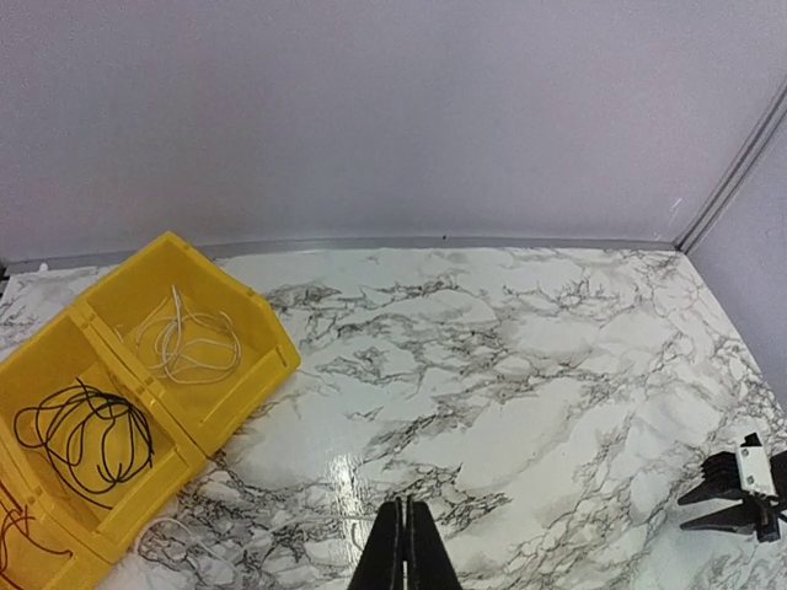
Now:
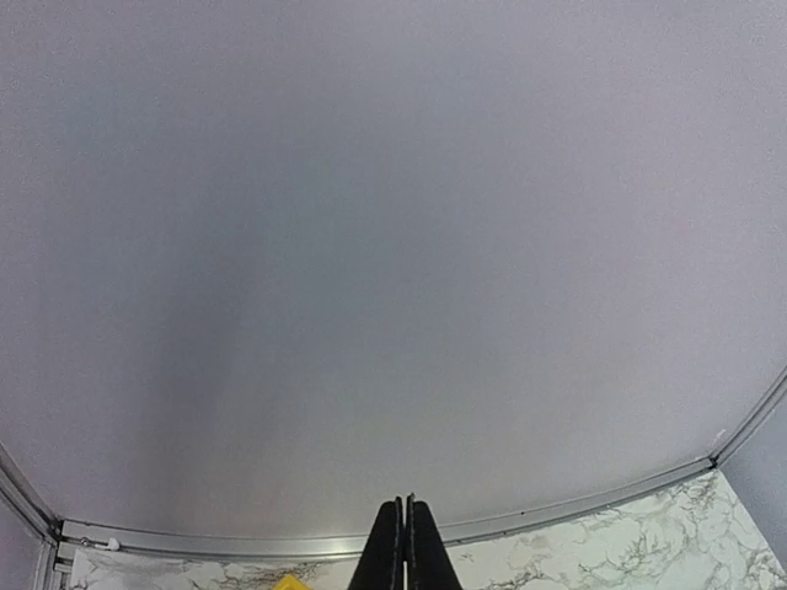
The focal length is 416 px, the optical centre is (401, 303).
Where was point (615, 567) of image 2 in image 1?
[548, 298]
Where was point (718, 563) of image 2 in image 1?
[679, 332]
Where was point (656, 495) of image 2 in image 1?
[603, 251]
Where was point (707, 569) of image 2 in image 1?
[665, 333]
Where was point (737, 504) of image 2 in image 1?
[703, 287]
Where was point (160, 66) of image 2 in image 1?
out of view
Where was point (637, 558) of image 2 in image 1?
[577, 297]
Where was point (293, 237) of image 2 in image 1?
out of view
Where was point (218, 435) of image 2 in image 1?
[113, 84]
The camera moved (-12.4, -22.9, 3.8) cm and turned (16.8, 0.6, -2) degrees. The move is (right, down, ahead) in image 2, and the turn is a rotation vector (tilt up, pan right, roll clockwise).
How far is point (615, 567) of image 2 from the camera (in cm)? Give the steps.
Same point in image 1: (548, 298)
Lens distortion: too large to triangulate
Depth by eye ≈ 45.7 cm
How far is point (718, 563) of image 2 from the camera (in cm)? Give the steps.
Same point in image 1: (679, 332)
Lens distortion: too large to triangulate
Depth by eye ≈ 46.2 cm
